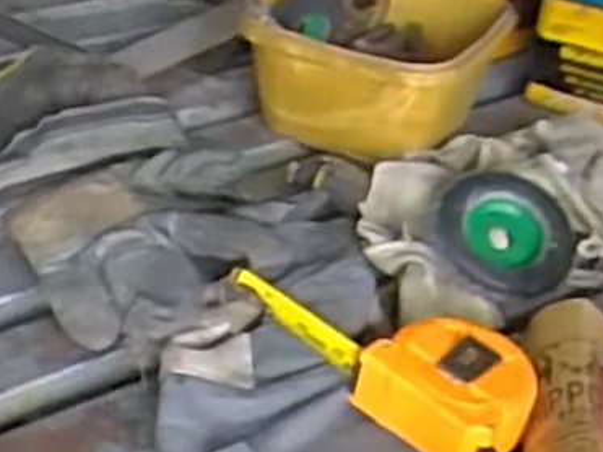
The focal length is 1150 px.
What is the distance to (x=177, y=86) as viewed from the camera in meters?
0.915

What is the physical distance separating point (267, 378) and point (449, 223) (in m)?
0.170

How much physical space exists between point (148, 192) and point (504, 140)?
255 millimetres

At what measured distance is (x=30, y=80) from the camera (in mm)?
860

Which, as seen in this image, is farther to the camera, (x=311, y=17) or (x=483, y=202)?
(x=311, y=17)

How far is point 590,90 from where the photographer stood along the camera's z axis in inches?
34.80

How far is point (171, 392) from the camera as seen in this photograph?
574mm

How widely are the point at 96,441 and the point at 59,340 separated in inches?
3.15

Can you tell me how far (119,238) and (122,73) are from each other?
199mm

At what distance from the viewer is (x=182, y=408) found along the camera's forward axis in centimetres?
57.0

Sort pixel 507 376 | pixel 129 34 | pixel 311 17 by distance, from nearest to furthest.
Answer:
1. pixel 507 376
2. pixel 311 17
3. pixel 129 34

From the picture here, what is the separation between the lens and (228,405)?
0.586 m

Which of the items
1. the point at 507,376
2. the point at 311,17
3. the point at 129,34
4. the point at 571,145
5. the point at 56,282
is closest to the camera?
the point at 507,376

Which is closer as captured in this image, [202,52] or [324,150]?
[324,150]

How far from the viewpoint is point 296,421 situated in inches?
23.01

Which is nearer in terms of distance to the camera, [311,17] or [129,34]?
[311,17]

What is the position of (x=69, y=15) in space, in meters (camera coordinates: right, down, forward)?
(-0.209, -0.189, 1.033)

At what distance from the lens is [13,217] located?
27.75 inches

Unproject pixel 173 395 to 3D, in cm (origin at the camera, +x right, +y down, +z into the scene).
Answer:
(-6.4, 8.4, 57.3)

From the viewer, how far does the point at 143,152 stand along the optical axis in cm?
74.5

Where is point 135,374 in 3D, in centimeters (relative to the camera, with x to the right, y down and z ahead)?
(-9.0, 8.0, 62.3)

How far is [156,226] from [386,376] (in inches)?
6.62

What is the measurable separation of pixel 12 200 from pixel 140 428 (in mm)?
205
